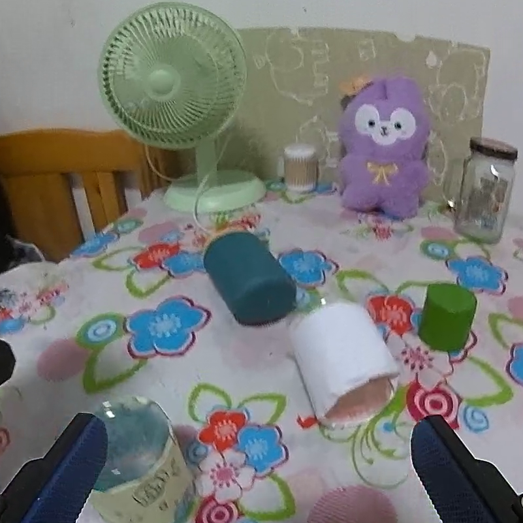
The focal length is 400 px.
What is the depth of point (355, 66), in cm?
55.8
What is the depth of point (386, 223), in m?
0.562
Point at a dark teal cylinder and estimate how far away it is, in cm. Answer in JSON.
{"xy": [253, 283], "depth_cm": 35.6}
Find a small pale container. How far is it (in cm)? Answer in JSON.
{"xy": [488, 174], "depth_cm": 46.0}
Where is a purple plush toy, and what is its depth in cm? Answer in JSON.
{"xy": [383, 130], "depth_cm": 53.1}
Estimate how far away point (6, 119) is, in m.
0.818
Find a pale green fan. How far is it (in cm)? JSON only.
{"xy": [172, 65], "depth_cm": 44.5}
